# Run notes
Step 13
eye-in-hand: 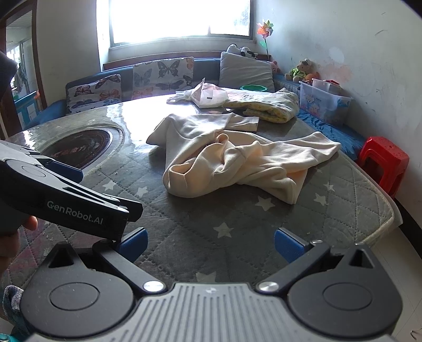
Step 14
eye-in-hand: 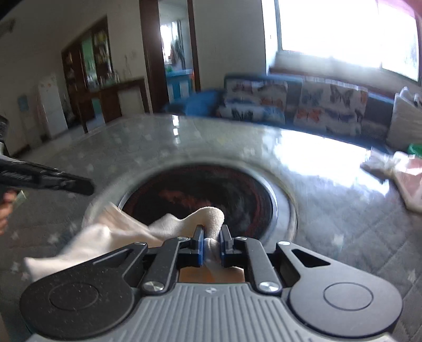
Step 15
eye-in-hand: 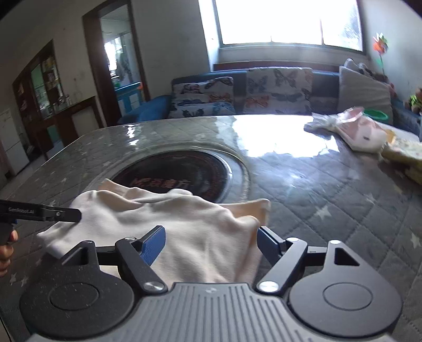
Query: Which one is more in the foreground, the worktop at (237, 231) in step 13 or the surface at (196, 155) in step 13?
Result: worktop at (237, 231) in step 13
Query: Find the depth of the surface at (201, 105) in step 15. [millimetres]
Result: 1654
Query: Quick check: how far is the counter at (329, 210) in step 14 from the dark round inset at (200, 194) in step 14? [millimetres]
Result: 192
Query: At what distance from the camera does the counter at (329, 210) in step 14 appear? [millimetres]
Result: 236
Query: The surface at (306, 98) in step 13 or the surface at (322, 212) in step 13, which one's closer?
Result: surface at (322, 212) in step 13
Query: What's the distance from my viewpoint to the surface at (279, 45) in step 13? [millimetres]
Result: 1875
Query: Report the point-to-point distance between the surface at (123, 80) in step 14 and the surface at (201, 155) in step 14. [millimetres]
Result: 2958
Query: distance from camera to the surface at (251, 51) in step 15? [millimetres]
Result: 2023
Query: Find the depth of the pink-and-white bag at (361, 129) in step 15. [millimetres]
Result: 278
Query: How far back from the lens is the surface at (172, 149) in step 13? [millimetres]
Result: 304
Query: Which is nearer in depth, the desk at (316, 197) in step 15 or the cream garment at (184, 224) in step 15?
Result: cream garment
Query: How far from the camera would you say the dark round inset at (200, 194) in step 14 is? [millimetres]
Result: 295
